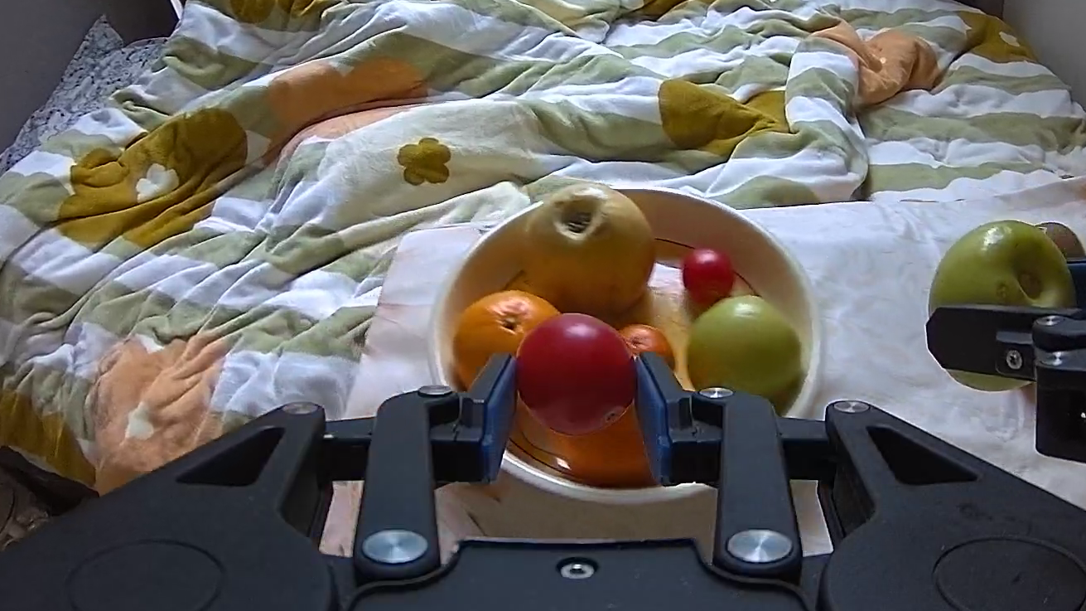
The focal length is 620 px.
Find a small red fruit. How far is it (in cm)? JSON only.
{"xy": [707, 275], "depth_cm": 32.8}
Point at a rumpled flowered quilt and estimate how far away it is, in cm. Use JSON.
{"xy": [494, 80], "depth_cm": 87.5}
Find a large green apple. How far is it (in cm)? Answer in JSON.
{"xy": [1000, 283], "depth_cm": 14.7}
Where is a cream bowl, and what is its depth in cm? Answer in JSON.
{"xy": [793, 279], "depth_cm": 31.4}
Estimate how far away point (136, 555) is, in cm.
5.0
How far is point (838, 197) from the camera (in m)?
0.613
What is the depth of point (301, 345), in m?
0.554
